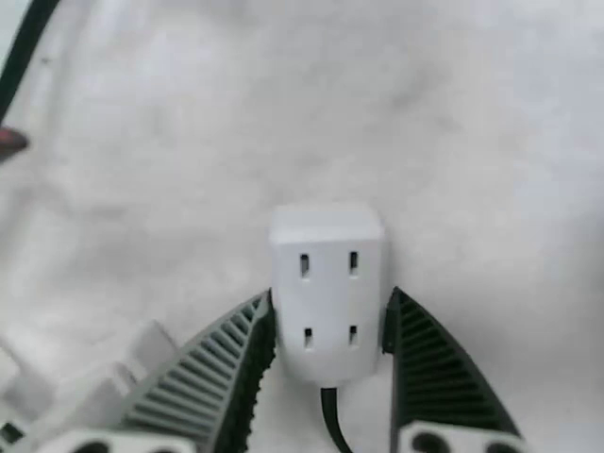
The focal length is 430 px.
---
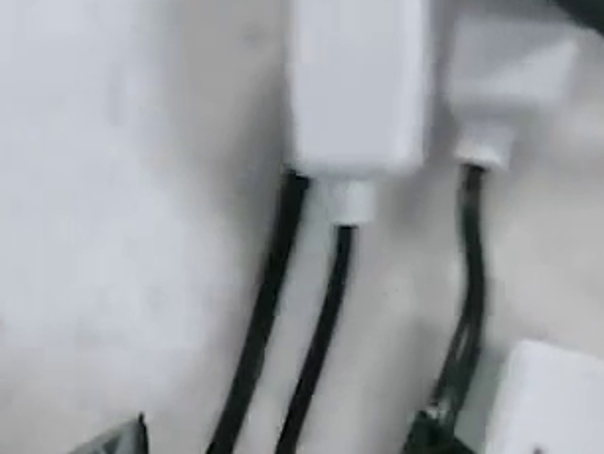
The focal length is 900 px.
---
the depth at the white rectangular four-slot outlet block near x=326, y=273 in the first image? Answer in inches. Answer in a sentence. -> The white rectangular four-slot outlet block near x=326, y=273 in the first image is at a depth of 4.4 inches.
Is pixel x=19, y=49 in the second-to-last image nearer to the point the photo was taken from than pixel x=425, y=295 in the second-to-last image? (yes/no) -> yes
